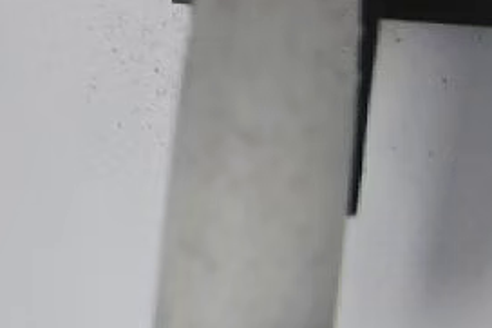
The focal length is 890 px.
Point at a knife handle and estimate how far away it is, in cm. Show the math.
Pixel: (248, 279)
Edge pixels: (161, 267), (335, 286)
Span in pixels = √((335 - 161)² + (286 - 267)²) = 175 px
Physical span ≈ 1.8 cm
Depth = focal length · physical span / span in pixels = 890 · 1.8 / 175 = 9.2 cm
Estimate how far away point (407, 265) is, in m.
0.233
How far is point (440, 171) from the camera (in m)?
0.220
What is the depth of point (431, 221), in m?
0.226
